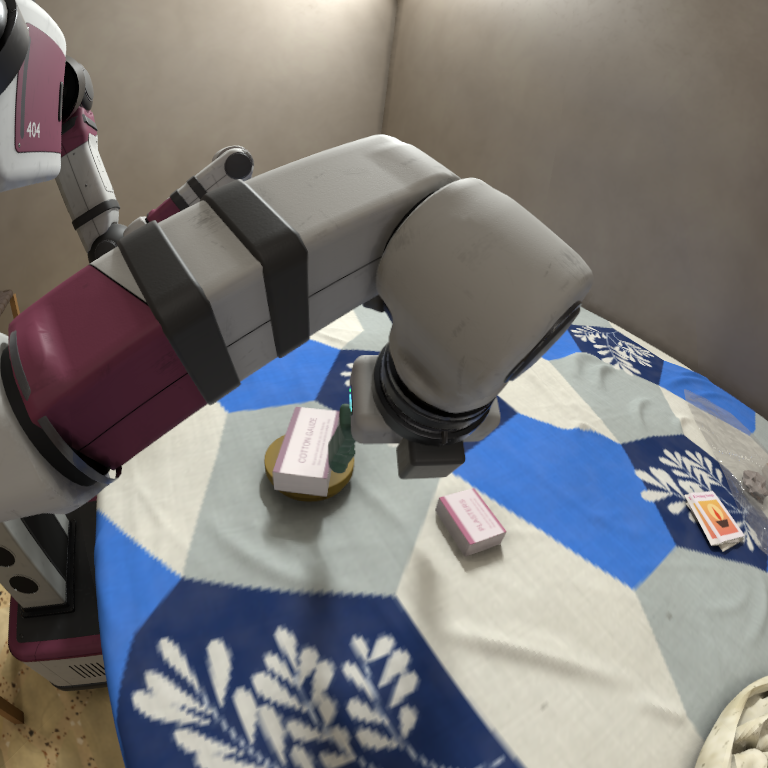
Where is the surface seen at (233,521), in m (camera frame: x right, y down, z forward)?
(-0.141, 0.129, 0.342)

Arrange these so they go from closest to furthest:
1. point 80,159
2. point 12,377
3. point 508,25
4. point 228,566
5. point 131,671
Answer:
point 12,377
point 131,671
point 228,566
point 80,159
point 508,25

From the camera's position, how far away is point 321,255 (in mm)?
124

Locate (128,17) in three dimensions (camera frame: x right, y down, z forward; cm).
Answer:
(-119.5, -171.4, 101.8)

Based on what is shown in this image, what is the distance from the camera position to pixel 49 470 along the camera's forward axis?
84 mm

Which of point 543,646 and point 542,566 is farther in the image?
point 542,566

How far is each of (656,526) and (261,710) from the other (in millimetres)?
445

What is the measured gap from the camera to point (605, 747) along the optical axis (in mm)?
175

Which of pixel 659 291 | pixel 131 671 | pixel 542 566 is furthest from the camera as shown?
pixel 659 291

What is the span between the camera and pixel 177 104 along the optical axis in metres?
1.41

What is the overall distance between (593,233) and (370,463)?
3.479 ft

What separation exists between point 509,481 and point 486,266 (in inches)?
14.35

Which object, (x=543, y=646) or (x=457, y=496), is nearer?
(x=543, y=646)

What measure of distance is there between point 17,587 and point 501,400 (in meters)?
0.86

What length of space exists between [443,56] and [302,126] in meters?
0.81

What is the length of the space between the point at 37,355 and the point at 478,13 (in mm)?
1941

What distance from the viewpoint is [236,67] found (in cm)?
143.5

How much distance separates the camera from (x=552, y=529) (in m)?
0.37

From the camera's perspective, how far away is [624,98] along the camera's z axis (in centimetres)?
80.9

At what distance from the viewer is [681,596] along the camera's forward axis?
0.29 meters

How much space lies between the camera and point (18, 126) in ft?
0.66

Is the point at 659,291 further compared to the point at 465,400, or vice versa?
the point at 659,291

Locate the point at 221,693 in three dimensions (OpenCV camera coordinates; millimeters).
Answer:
(-114, 217, 205)
